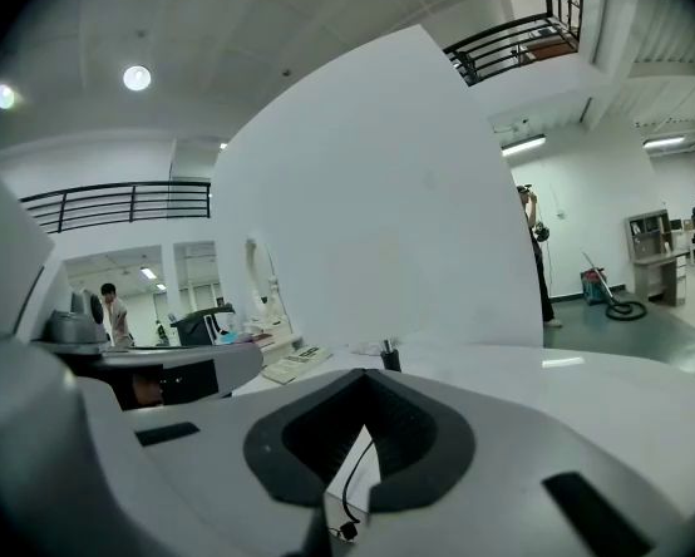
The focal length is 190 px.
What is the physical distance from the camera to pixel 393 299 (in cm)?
26.3

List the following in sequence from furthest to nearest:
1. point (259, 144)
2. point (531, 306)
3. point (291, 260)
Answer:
1. point (259, 144)
2. point (291, 260)
3. point (531, 306)

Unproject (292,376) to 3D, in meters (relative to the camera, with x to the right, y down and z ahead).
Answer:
(-0.194, 0.342, 0.612)

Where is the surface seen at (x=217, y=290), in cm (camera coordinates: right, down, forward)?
(-449.3, 40.3, 595.4)

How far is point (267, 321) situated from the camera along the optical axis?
57.05 inches

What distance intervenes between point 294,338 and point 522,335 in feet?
4.066

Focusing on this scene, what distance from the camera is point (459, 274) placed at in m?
0.524

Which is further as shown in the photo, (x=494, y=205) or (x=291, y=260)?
(x=291, y=260)

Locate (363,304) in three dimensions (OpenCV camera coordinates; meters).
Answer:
(0.023, 0.037, 0.273)

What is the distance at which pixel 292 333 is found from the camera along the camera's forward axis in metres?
1.335

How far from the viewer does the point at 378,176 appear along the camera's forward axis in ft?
2.180

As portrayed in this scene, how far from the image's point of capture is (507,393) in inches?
10.58

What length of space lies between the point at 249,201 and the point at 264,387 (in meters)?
1.582

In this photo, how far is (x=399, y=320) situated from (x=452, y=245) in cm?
40.2

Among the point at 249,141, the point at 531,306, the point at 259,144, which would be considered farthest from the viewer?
the point at 249,141

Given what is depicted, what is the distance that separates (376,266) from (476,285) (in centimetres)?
40.5

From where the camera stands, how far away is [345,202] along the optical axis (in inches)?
31.36

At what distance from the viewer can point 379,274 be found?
0.273m

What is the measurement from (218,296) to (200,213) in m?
3.504

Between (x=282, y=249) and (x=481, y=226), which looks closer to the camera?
(x=481, y=226)

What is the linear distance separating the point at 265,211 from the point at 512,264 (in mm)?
1511

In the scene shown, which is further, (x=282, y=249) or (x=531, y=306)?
(x=282, y=249)

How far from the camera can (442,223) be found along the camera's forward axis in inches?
21.19
